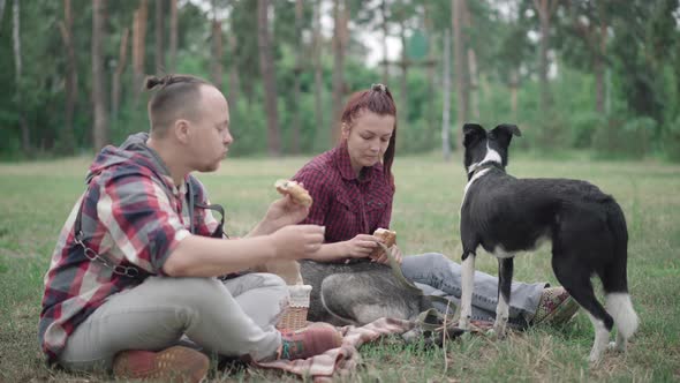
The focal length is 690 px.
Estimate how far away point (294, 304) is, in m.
3.816
